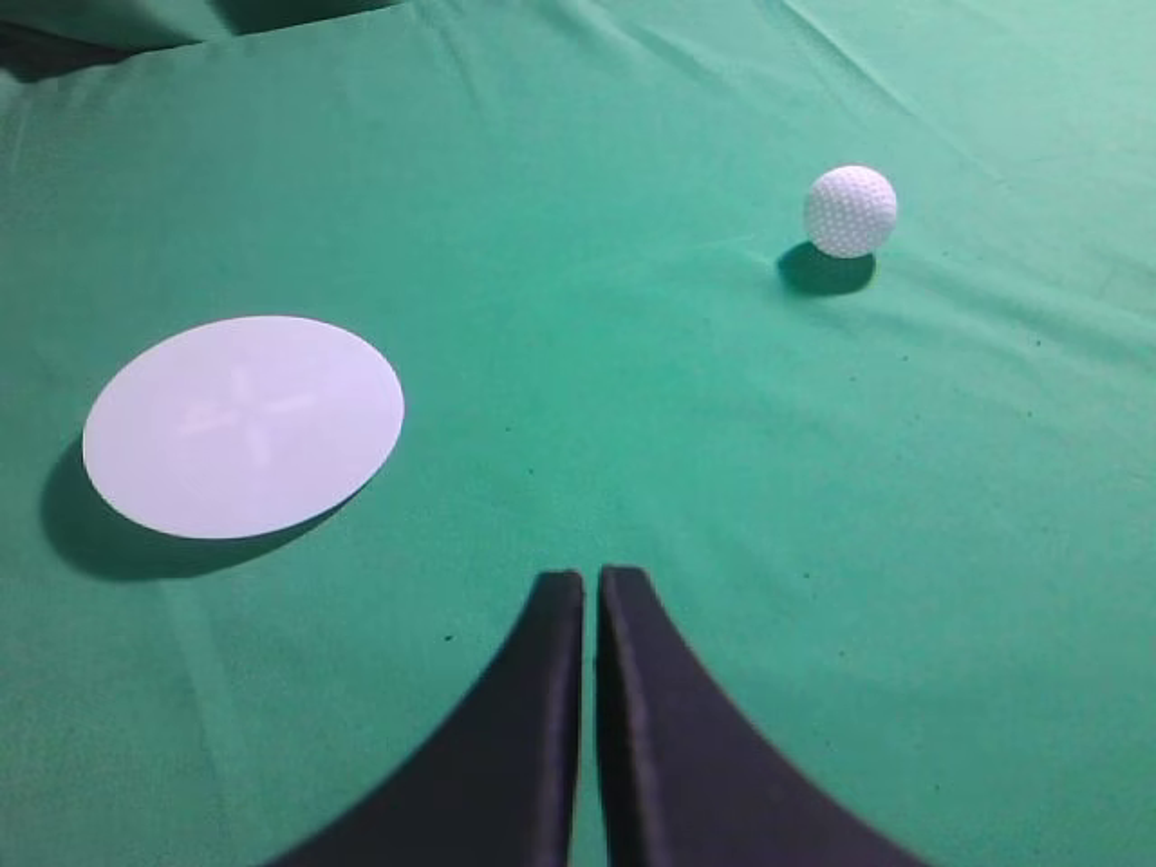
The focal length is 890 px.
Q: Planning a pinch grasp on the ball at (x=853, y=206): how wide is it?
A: Around 3.8 centimetres.
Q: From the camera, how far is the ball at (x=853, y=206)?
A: Around 38.2 centimetres.
